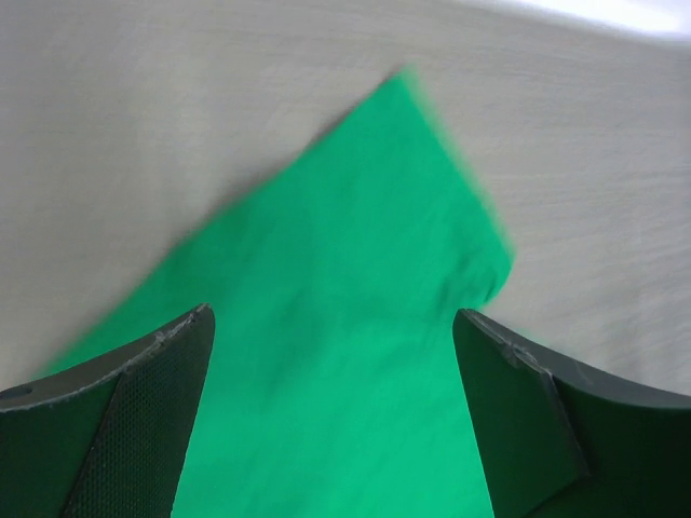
Input: Tell me whether the spot at (x=83, y=179) is closer to the camera than the spot at (x=358, y=65).
Output: yes
Input: Tell me whether the spot at (x=38, y=490) is closer to the camera than the spot at (x=253, y=165).
Output: yes
Input: Give me the depth of the spot at (x=333, y=408).
Output: approx. 26.5cm
Input: Calculate the distance from the spot at (x=38, y=490) to the spot at (x=246, y=471).
Output: approx. 19.6cm
